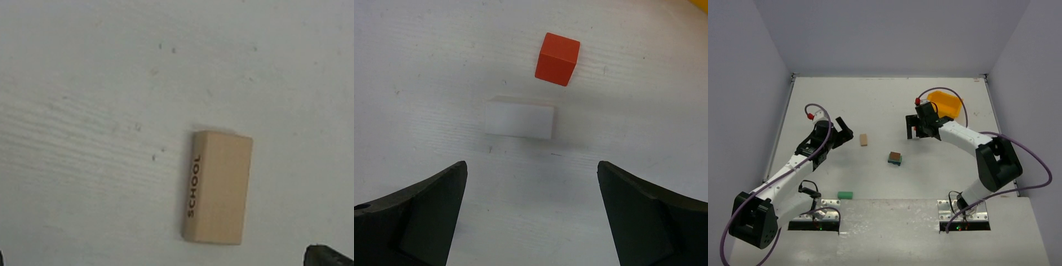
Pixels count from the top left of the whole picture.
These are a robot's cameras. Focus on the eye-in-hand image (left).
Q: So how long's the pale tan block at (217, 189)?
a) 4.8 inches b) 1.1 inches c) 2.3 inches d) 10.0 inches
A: c) 2.3 inches
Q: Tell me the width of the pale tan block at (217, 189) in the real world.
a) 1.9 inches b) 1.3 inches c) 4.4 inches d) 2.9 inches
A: b) 1.3 inches
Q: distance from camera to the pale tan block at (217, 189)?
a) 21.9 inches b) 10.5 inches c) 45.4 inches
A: b) 10.5 inches
